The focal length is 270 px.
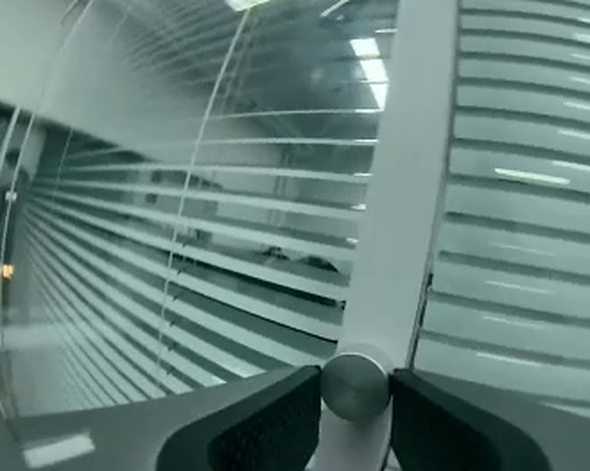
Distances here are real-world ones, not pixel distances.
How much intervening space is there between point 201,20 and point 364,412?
1.337ft

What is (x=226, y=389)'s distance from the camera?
0.08 m

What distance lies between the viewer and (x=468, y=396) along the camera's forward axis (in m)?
0.06

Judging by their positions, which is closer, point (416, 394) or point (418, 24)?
point (416, 394)

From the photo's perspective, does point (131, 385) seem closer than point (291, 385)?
No

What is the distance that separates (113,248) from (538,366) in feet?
1.29

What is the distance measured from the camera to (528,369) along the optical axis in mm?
90

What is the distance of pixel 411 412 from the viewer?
0.08 meters

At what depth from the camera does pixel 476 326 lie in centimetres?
10.7

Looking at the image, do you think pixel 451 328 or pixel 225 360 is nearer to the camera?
pixel 451 328

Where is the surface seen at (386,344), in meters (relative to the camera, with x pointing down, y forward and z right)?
(0.050, 0.113, 0.040)

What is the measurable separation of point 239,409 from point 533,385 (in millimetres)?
132

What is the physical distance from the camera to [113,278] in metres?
0.29

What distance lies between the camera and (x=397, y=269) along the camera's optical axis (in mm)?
117

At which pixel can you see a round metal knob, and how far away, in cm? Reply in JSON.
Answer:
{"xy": [355, 385], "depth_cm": 9.9}

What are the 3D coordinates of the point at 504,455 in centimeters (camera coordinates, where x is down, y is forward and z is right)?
(4.6, 3.4, 4.0)

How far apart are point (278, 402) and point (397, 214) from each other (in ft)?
0.32

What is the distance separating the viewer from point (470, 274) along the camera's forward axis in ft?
0.37
